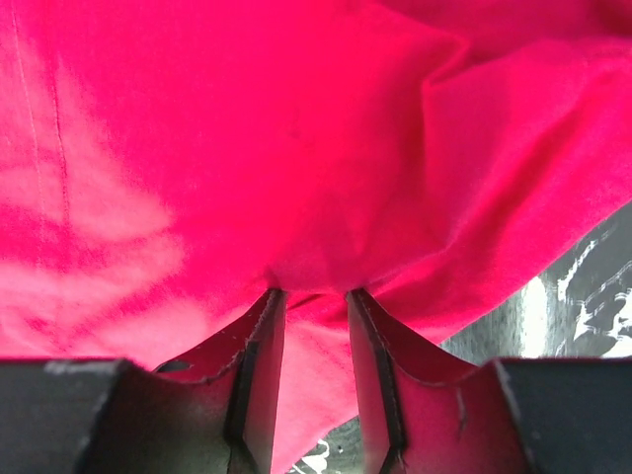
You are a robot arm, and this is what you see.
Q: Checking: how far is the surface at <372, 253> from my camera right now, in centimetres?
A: Its depth is about 13cm.
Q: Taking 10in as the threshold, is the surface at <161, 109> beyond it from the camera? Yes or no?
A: No
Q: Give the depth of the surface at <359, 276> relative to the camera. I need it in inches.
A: Close to 5in.
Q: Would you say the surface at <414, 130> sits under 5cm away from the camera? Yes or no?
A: No
